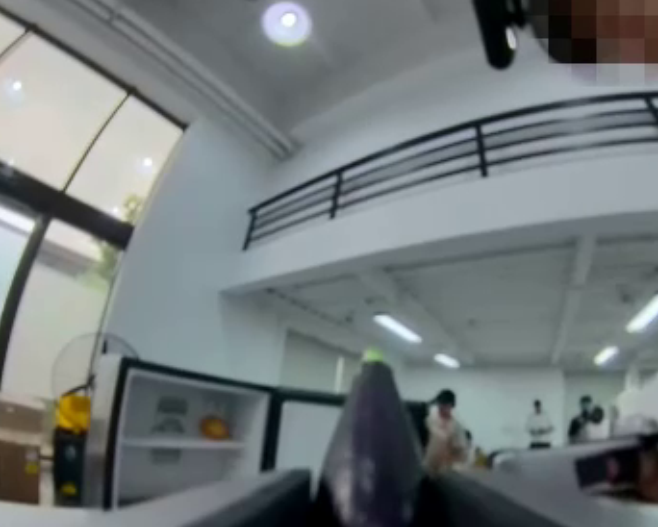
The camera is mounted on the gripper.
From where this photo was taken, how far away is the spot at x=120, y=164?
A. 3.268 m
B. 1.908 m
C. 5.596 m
A. 3.268 m
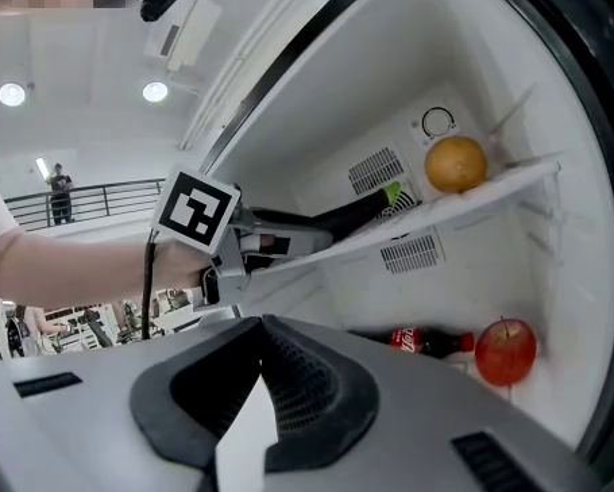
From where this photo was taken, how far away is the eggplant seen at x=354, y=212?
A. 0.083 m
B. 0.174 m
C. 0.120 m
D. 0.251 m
D. 0.251 m
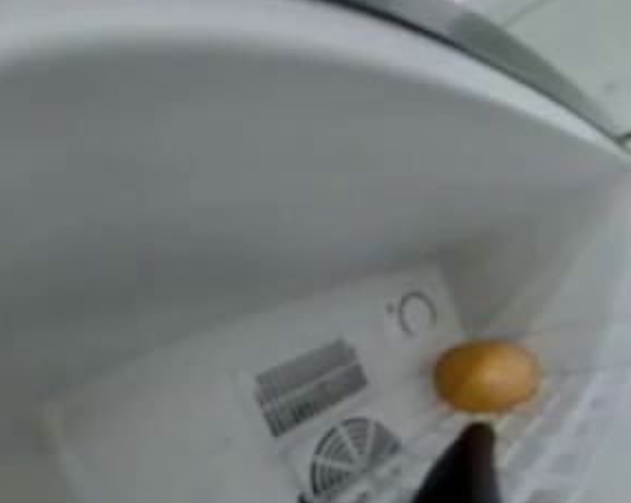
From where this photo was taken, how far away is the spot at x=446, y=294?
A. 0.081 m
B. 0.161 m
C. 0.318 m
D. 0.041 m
C. 0.318 m
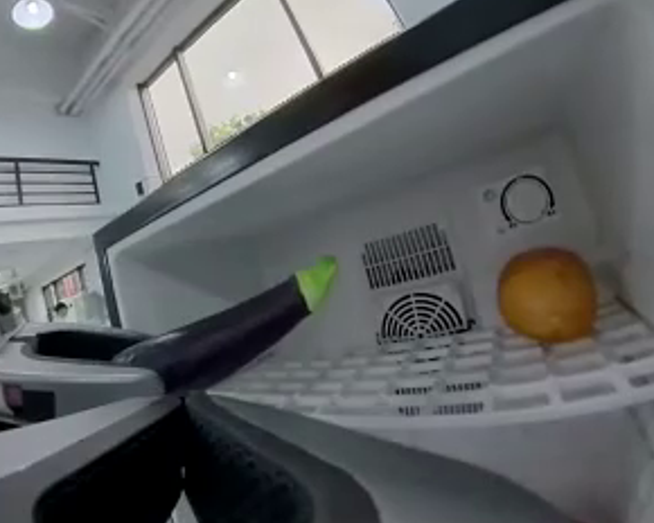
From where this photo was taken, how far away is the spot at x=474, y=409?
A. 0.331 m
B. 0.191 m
B. 0.191 m
